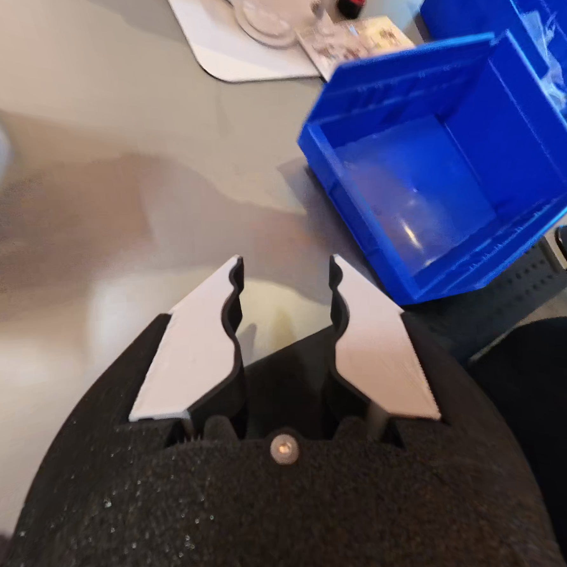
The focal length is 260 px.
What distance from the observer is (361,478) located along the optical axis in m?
0.05

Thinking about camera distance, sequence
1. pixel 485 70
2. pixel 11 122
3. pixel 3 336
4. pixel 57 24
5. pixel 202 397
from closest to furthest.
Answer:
1. pixel 202 397
2. pixel 3 336
3. pixel 11 122
4. pixel 57 24
5. pixel 485 70

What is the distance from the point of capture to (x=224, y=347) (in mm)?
79

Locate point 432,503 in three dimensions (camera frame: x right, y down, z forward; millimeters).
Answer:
(26, 38, 43)

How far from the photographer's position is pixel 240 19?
32.4 centimetres

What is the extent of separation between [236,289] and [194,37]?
1.181ft

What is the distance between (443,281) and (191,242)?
0.24 metres

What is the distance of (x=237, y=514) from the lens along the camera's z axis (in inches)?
1.69

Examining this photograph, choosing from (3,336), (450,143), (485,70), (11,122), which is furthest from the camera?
(450,143)

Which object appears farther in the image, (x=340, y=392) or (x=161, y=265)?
(x=161, y=265)

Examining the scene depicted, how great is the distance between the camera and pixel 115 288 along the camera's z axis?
218 mm

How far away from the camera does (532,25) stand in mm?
333

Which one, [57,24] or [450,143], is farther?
[450,143]

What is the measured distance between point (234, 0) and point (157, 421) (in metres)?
0.48

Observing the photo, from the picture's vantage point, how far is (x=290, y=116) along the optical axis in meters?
0.32

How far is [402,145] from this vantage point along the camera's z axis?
0.35m

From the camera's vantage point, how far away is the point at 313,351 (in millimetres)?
232

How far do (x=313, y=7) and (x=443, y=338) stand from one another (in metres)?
0.46

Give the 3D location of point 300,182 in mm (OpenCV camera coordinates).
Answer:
(20, -117, 298)

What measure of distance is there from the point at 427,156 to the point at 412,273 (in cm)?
18.8

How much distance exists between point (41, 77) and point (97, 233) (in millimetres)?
162

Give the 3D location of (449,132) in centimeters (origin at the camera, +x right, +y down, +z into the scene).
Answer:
(25.7, -23.3, 39.0)
